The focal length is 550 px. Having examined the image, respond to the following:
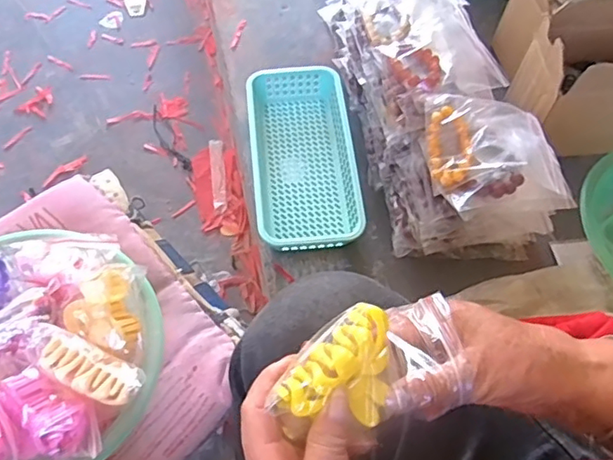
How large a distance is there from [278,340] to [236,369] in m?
0.058

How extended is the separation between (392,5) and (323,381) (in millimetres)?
529

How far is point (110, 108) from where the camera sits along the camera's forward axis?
3.317 feet

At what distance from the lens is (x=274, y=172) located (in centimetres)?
74.2

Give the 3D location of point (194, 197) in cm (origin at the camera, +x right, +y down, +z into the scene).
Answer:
(-19.0, -5.5, 93.6)

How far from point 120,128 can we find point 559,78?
0.722 m

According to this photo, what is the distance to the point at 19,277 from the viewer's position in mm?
519

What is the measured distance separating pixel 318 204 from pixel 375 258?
10.5 cm

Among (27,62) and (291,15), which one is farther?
(27,62)

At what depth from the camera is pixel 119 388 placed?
454 mm

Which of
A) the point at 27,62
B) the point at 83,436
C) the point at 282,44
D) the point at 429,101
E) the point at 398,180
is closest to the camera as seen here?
the point at 83,436

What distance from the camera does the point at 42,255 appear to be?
51.9 centimetres

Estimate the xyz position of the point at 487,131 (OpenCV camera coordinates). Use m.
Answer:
(0.201, -0.109, 0.612)

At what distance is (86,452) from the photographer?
44.6cm

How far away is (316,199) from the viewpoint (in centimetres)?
73.1

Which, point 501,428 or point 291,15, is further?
point 291,15

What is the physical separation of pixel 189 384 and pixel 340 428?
0.241 m

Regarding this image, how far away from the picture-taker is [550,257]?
691 millimetres

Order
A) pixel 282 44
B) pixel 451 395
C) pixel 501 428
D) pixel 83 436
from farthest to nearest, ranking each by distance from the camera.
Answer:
1. pixel 282 44
2. pixel 83 436
3. pixel 501 428
4. pixel 451 395

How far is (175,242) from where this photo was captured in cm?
89.8

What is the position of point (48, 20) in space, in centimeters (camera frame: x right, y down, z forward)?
(-52.6, -42.6, 111.0)

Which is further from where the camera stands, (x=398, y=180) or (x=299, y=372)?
(x=398, y=180)

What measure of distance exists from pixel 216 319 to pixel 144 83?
647 mm
